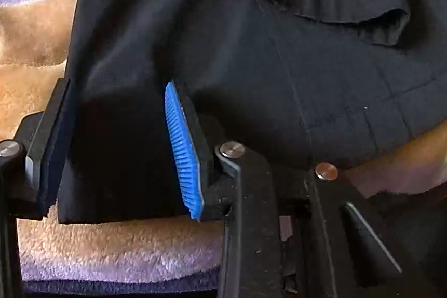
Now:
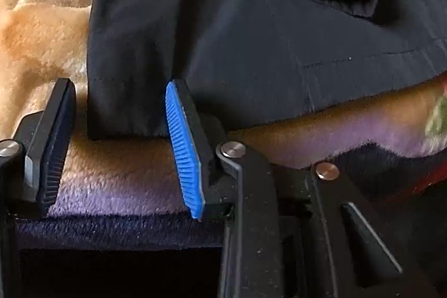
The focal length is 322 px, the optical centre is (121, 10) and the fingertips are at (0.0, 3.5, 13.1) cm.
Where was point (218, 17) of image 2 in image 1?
[216, 59]
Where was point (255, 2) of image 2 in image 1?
[257, 36]
